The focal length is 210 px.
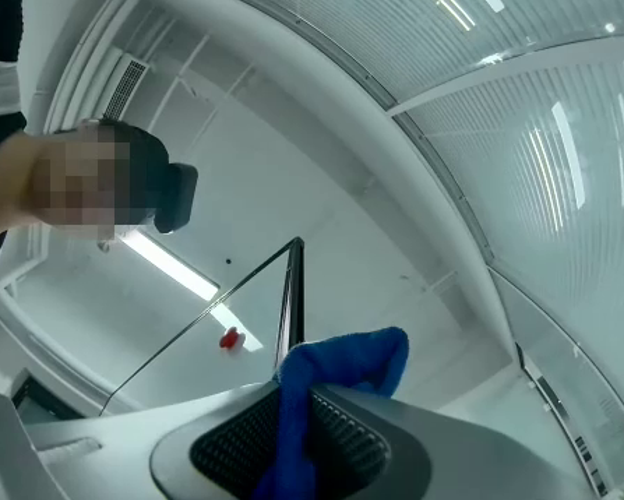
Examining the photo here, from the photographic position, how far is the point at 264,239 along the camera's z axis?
2.035m

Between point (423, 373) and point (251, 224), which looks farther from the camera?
point (423, 373)

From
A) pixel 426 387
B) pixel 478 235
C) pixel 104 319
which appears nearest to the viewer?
pixel 478 235

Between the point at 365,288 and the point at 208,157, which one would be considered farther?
the point at 365,288

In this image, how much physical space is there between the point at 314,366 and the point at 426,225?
1970 mm

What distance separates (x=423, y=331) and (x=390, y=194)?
5.963ft

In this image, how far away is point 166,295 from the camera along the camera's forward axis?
78.54 inches

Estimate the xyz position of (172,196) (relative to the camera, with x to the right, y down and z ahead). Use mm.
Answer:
(-192, -81, 259)

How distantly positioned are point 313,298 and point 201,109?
2.144m

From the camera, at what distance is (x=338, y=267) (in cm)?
215.4

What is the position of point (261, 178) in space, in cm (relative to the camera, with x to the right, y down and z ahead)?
(-43.9, -65.0, 183.6)

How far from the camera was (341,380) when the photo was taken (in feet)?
0.315

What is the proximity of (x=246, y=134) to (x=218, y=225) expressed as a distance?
2.870 ft

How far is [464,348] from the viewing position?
2.364 meters

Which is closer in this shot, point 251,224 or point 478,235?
point 478,235

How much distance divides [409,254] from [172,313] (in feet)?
8.968

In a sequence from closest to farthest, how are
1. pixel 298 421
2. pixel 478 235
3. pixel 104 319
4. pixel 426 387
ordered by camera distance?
pixel 298 421, pixel 478 235, pixel 104 319, pixel 426 387

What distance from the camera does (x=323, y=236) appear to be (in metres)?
2.048

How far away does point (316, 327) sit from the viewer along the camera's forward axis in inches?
94.44

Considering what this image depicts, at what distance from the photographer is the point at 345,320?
2.375 meters

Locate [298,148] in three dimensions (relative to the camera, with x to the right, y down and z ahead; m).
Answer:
(-0.110, -0.876, 1.766)

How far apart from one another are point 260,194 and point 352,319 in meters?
1.695

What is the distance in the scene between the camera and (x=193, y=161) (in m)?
1.733
